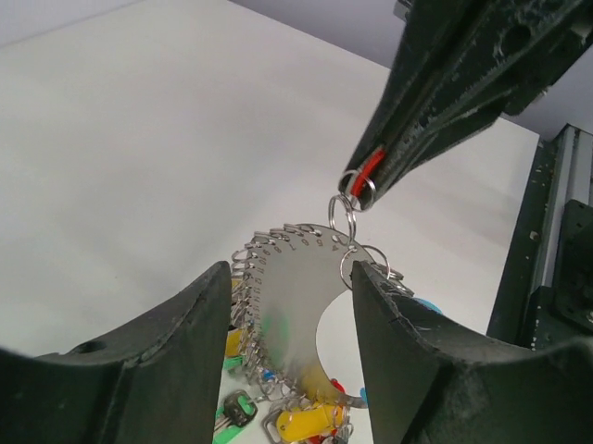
The point at (456,76) is how far from the camera? No need to be exact.
13 cm

Of the two, the point at (173,241) and the point at (142,165), which one is farther back?
the point at (142,165)

Tell me which of the point at (259,178) and the point at (389,20) sits nearer to the lens.
the point at (259,178)

Could you figure out which of the point at (441,18) and the point at (3,244) is farther away?
the point at (3,244)

Find the real distance, not the image one, between the point at (389,20) and the point at (456,76). No need to be exact.
64 cm

